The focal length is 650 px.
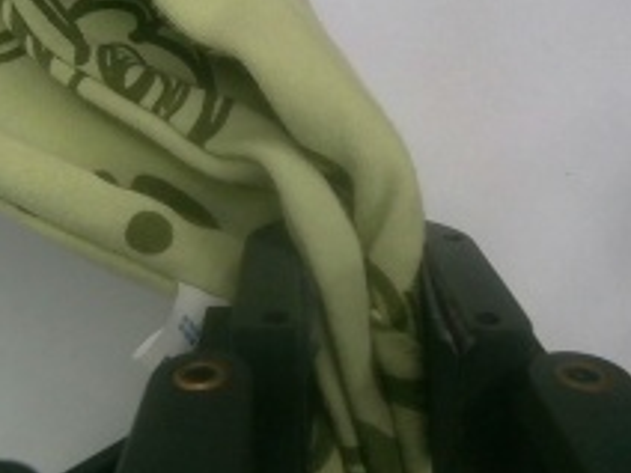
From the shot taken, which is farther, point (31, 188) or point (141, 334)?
point (141, 334)

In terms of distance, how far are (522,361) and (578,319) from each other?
0.231m

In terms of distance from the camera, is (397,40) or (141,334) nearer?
(141,334)

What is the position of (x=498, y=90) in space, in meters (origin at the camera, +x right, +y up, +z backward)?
(0.083, 0.066, -0.297)

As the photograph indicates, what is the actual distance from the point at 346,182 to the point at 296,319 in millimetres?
25

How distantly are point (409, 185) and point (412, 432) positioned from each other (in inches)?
1.38

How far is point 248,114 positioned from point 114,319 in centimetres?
12.1

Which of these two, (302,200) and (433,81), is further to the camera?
(433,81)

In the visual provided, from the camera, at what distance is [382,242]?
0.094 meters

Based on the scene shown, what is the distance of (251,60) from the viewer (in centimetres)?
8.9

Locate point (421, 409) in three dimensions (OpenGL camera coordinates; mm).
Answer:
(15, -24, -91)

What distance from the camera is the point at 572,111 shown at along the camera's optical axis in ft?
1.040

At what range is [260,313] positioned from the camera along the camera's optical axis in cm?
8.0

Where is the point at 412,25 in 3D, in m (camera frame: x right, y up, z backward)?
(0.042, 0.092, -0.282)

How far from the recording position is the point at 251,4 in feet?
0.297

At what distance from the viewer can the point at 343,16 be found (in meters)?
0.265

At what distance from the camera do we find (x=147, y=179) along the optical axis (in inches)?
4.12

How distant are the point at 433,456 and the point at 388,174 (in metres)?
0.039

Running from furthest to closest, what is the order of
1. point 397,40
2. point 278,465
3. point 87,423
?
point 397,40 > point 87,423 > point 278,465

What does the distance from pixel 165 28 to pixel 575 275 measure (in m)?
0.244

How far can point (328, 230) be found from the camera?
0.091 m

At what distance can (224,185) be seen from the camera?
0.351ft

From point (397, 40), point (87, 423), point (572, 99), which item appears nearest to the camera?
point (87, 423)
